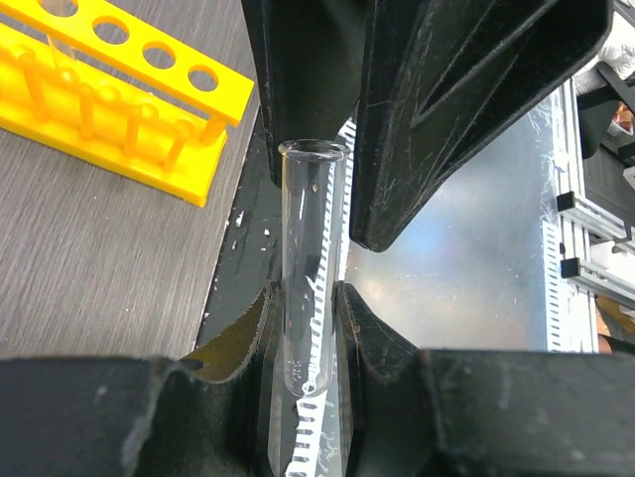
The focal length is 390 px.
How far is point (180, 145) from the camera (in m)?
0.293
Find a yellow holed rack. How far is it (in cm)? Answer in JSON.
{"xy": [66, 104], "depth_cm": 30.0}
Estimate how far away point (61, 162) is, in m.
0.303
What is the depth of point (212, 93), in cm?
27.9
